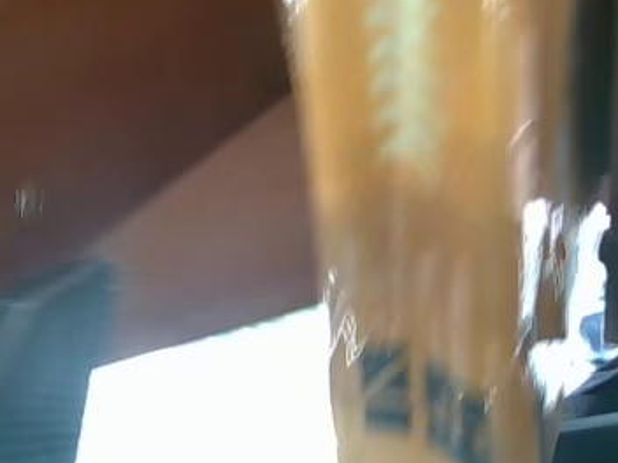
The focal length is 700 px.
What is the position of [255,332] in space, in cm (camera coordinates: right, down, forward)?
(-1.3, 2.4, 16.1)

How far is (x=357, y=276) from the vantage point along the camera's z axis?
0.356 feet

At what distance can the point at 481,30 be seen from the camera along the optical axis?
0.086 metres

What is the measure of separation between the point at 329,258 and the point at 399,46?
3.6 cm

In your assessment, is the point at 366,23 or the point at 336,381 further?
the point at 336,381

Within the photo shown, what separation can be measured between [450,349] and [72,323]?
0.176 ft

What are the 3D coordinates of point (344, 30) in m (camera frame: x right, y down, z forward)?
(0.005, -0.028, 0.095)

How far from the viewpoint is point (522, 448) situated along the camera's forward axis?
0.103 metres

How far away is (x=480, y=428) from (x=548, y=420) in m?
0.012

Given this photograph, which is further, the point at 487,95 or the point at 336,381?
the point at 336,381

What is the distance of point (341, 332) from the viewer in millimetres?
114

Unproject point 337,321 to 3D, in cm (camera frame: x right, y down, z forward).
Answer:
(0.5, 1.5, 11.4)

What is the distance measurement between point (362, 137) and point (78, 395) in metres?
0.052

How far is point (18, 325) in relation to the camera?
0.074 metres

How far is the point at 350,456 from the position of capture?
12.1cm

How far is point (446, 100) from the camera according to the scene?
0.297ft

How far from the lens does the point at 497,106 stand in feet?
0.287

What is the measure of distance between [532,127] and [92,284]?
0.205 feet

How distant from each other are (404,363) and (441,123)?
0.127 ft

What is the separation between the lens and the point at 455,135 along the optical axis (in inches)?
3.59
